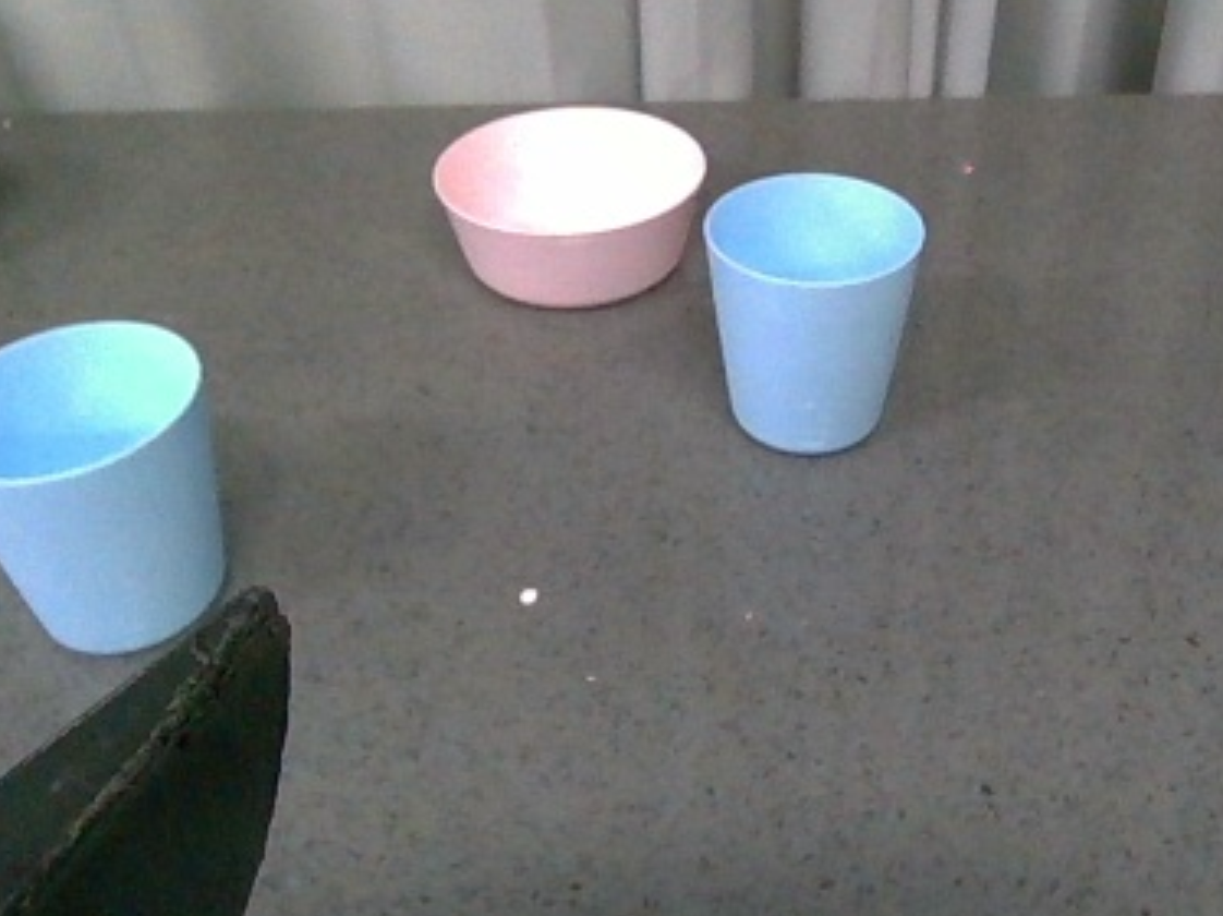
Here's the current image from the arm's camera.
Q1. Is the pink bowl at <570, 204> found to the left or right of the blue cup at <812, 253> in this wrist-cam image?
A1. left

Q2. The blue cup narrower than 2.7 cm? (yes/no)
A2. no

